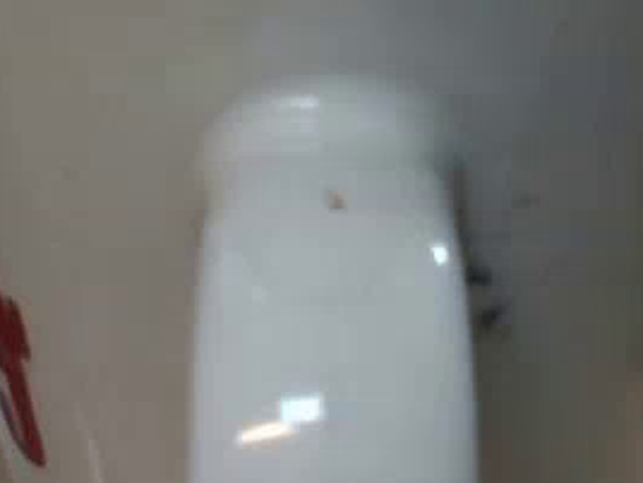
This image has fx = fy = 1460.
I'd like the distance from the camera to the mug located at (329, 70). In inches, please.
about 4.1 inches
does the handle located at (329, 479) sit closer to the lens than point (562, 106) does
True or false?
true
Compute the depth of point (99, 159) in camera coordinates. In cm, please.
about 11.2 centimeters
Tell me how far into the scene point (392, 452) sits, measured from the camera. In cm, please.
about 8.5 centimeters
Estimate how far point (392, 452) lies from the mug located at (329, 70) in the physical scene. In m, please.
about 0.032 meters
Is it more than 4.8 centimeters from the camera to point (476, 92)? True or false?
true
